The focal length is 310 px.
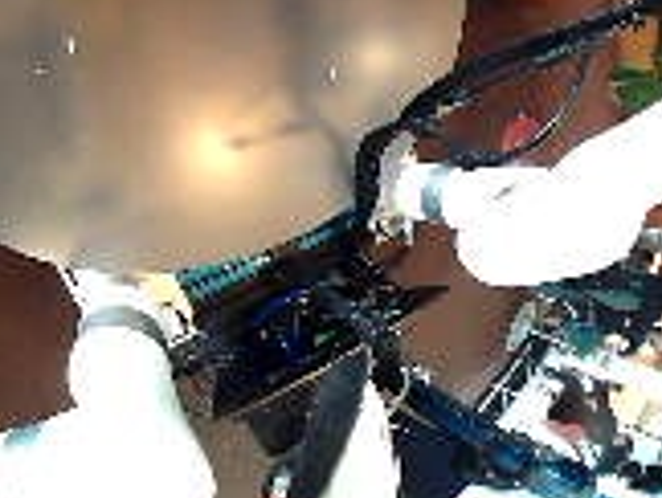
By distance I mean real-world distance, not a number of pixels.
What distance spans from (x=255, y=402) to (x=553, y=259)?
34.2 cm

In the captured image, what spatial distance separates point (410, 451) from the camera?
672 mm

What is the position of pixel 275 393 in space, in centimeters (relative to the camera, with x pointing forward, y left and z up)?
(33.1, 6.3, -15.8)

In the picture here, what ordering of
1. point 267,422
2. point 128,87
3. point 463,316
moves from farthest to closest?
point 463,316 > point 267,422 > point 128,87

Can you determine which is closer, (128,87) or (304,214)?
(128,87)

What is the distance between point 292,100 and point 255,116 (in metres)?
0.050

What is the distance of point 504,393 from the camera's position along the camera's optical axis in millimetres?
2889

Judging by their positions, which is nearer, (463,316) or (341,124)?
(341,124)

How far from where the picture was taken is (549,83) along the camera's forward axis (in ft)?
6.686

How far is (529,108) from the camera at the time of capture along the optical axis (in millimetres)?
1943

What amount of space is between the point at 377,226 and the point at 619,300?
87.92 inches

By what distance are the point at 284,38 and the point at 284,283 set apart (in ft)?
1.096

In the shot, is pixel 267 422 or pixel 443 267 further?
pixel 443 267

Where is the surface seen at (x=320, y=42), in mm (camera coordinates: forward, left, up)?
(336, 22, 255)

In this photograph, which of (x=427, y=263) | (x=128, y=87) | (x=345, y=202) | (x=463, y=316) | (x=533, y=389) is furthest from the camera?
(x=533, y=389)

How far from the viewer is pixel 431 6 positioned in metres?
0.393

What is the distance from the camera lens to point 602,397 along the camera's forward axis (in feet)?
5.456

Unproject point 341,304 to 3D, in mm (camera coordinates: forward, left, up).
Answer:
(358, -10, -63)

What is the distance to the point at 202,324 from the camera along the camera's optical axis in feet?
1.483

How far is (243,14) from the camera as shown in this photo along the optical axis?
0.922ft

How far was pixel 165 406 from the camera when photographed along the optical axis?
0.665 feet

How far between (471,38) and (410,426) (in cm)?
191.8

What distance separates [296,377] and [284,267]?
178mm
